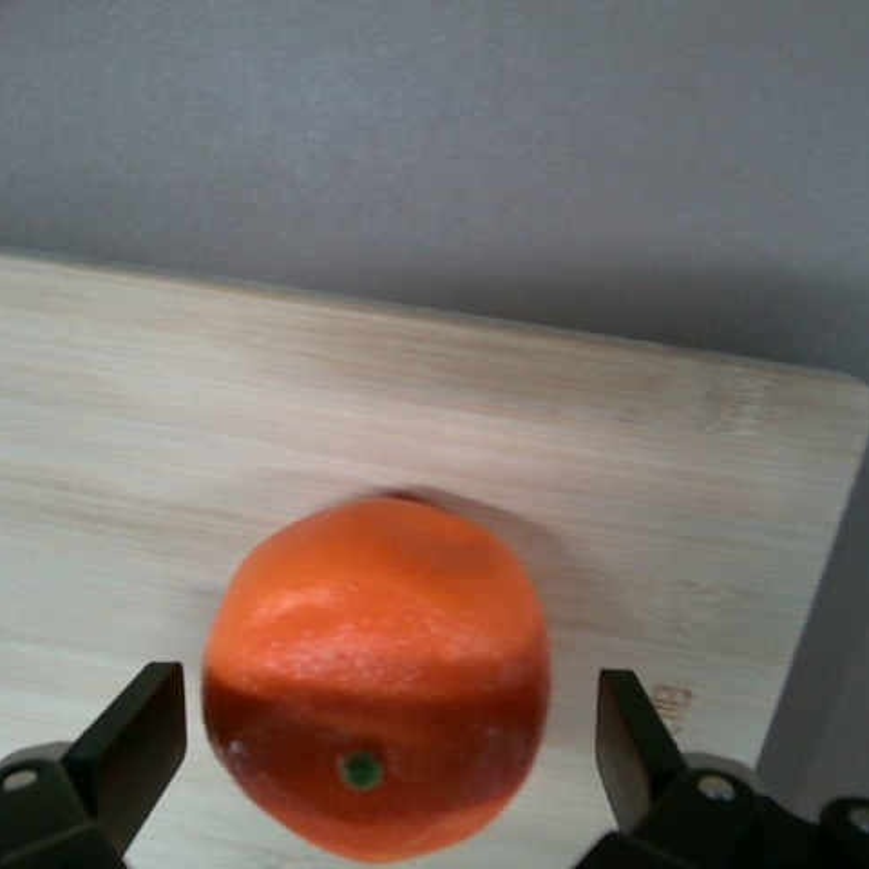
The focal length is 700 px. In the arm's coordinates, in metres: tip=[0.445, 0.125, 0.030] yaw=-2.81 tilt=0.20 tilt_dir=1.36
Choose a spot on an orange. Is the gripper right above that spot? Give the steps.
Orange: at (377, 679)
Where the gripper would land: (392, 707)
Offset right in the picture ≈ 0.003 m
Offset up in the picture ≈ 0.028 m
Picture right, in the arm's axes = (cos(yaw), sin(yaw)) = (cos(-2.81), sin(-2.81)) = (-0.946, -0.326)
Picture up, in the arm's axes = (-sin(yaw), cos(yaw)) = (0.326, -0.946)
Move = offset right × picture right + offset up × picture up = 0.003 × (-0.946, -0.326) + 0.028 × (0.326, -0.946) = (0.006, -0.027) m
Target = tip + move = (0.445, 0.125) + (0.006, -0.027) = (0.451, 0.098) m
Length of the move = √(0.006² + (-0.027)²) = 0.028 m
Lined up (within 0.02 m)? 0.028 ≥ 0.02, so no
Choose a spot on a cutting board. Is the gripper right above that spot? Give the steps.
Cutting board: at (82, 435)
Where the gripper would land: (392, 707)
Offset right in the picture ≈ -0.081 m
Offset up in the picture ≈ 0.060 m
Picture right, in the arm's axes = (cos(yaw), sin(yaw)) = (cos(-2.81), sin(-2.81)) = (-0.946, -0.326)
Picture up, in the arm's axes = (-sin(yaw), cos(yaw)) = (0.326, -0.946)
Move = offset right × picture right + offset up × picture up = -0.081 × (-0.946, -0.326) + 0.060 × (0.326, -0.946) = (0.096, -0.030) m
Target = tip + move = (0.445, 0.125) + (0.096, -0.030) = (0.541, 0.095) m
Length of the move = √(0.096² + (-0.030)²) = 0.101 m
Lined up (within 0.02 m)? 0.101 ≥ 0.02, so no
